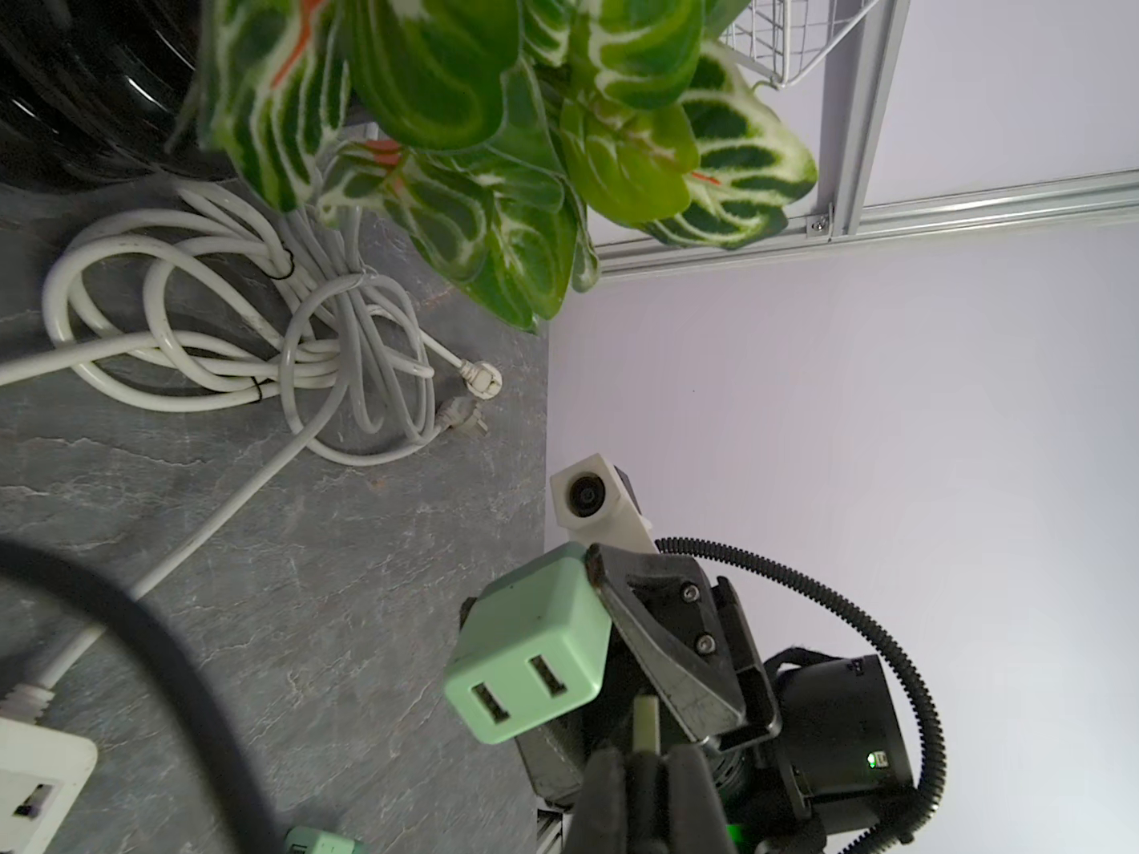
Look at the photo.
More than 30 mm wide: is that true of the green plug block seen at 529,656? Yes.
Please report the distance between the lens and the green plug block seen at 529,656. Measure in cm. 13
